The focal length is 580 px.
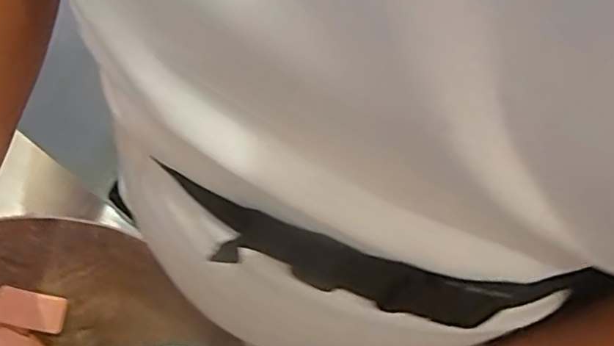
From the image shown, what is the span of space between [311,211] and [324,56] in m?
0.088

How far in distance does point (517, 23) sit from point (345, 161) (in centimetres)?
8.2

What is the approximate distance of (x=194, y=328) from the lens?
51.5 centimetres

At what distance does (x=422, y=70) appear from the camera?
0.207 meters

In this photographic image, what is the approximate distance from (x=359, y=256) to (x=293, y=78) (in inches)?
4.36

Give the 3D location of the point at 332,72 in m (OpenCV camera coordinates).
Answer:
(0.007, -0.036, 0.220)

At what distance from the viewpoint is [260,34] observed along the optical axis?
22.1 centimetres

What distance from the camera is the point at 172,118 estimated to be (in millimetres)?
270

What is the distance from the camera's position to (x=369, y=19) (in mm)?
201

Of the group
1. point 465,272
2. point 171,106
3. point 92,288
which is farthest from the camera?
point 92,288

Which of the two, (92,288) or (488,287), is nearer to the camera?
(488,287)

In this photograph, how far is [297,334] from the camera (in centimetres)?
40.3

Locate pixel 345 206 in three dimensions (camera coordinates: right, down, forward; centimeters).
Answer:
(1.5, 1.5, 27.1)

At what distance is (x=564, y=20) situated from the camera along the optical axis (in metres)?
0.188

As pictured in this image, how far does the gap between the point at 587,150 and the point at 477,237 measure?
0.222 ft

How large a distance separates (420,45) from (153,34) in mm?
103

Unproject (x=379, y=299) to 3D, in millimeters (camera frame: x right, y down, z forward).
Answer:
(35, 67, 318)

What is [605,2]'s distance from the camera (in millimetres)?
184

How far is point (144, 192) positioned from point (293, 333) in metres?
0.142

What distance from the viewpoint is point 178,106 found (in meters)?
0.261

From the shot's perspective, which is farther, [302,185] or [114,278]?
[114,278]

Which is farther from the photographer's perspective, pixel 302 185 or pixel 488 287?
pixel 488 287

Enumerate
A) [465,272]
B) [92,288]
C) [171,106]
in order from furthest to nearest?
[92,288] → [465,272] → [171,106]
